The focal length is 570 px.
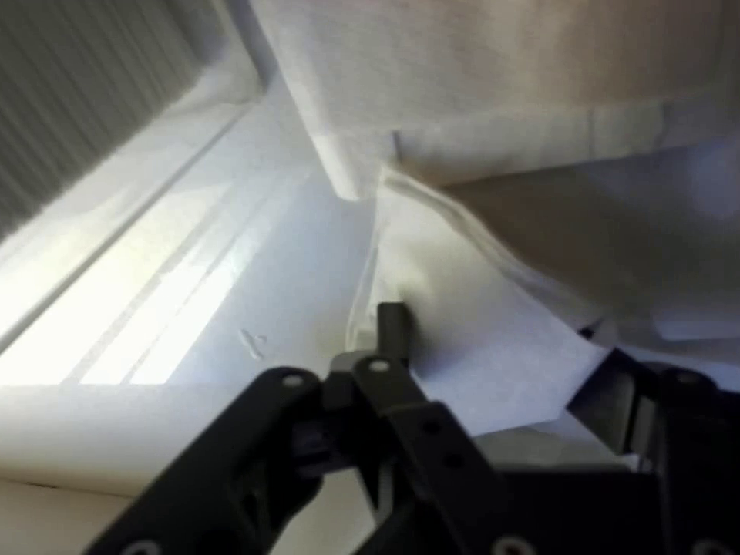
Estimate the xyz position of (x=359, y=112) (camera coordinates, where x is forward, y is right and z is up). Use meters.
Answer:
(0.128, -0.002, 0.037)

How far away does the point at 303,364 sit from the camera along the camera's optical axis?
0.712 ft

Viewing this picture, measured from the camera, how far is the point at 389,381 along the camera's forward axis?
0.392ft

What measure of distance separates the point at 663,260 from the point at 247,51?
11.1 cm

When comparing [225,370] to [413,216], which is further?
[225,370]

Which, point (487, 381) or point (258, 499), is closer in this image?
point (258, 499)

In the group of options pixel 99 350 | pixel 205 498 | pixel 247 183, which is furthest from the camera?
pixel 99 350

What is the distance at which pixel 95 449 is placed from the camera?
0.360 m

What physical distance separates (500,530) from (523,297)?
7.3cm

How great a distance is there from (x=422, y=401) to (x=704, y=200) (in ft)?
0.249

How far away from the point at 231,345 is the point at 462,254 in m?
0.122

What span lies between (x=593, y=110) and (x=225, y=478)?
0.095 metres

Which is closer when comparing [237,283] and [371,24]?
[371,24]

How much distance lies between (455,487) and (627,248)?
0.275 ft

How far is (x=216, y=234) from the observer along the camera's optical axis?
7.24 inches

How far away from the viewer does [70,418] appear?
1.119 ft

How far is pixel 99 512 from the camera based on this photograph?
0.400m

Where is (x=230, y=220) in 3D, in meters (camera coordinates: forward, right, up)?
(0.177, -0.044, 0.018)

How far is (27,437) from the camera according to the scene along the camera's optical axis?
15.37 inches

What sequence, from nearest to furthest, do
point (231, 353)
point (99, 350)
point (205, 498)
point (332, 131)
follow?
point (205, 498)
point (332, 131)
point (231, 353)
point (99, 350)

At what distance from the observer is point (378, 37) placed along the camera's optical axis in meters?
0.115

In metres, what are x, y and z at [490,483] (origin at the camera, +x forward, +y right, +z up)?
(0.081, 0.017, -0.030)

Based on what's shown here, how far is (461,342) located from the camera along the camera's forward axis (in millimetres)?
148
